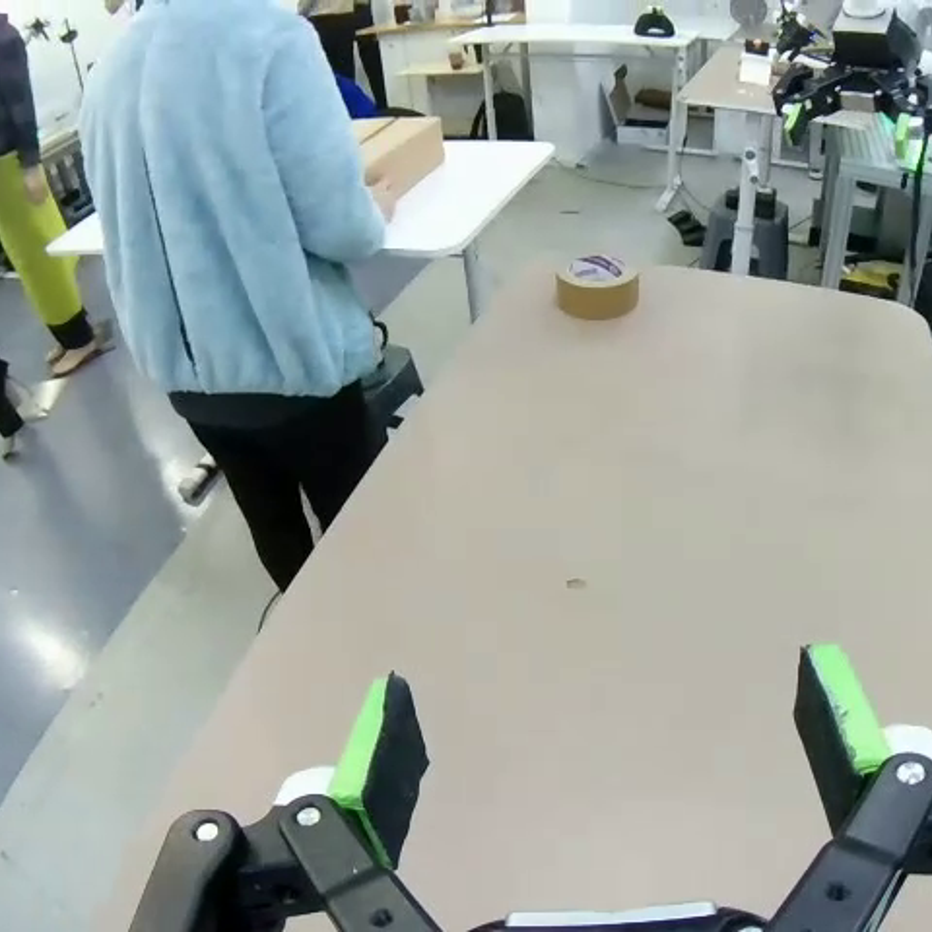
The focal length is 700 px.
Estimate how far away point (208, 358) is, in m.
0.82
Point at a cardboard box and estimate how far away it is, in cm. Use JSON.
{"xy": [395, 154], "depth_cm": 124.2}
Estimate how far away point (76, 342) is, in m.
2.51
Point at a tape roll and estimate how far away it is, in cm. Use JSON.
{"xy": [599, 286], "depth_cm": 85.9}
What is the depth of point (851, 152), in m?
1.99
